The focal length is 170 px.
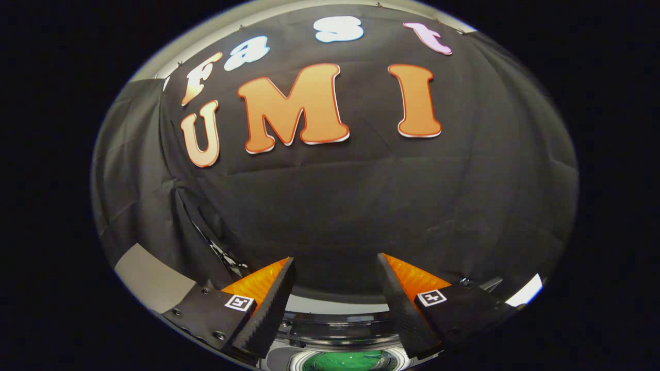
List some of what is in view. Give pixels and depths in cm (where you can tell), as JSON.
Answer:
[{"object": "pale grey panel", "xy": [147, 281]}, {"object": "bright strip", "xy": [526, 291]}, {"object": "black cloth wall", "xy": [361, 206], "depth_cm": 60.9}, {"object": "washing machine", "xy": [337, 330]}]

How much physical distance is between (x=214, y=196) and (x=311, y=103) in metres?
0.70

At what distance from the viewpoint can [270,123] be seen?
533mm

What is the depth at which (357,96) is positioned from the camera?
467 millimetres

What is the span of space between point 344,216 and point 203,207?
84.6 cm

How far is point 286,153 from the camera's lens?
574 millimetres

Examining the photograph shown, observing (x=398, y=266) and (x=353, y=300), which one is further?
(x=353, y=300)

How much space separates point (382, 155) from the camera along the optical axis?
1.748 ft

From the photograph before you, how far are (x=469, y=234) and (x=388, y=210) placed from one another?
473mm

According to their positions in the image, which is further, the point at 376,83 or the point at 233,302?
the point at 376,83

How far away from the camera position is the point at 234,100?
50.7 cm

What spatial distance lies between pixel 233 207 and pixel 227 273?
70.8 centimetres

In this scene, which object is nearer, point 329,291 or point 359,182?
point 359,182

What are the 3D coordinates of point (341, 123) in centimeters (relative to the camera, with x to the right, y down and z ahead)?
(2.2, -25.6, 50.8)

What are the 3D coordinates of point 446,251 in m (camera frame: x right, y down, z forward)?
(0.547, 0.331, 0.650)

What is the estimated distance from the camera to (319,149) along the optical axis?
553mm

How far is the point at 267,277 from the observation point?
105mm

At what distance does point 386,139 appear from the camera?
0.51 meters
